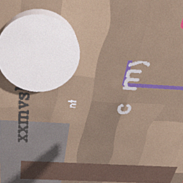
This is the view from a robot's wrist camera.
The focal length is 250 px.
| the cap near <38, 51> to the surface at <26, 161> dist | 4.1 inches |
| the surface at <22, 110> to the surface at <125, 115> dist | 3.0 inches |
| the surface at <95, 152> to the surface at <58, 167> dist | 1.3 inches |
| the cap near <38, 51> distance to camera | 5.4 inches |
| distance camera to the surface at <125, 115> | 7.4 inches |
| distant one of the surface at <58, 167>, the surface at <22, 110> | the surface at <58, 167> |
| the surface at <26, 161> z-depth | 7.8 inches |
| depth reading for the surface at <95, 152> | 8.0 inches |
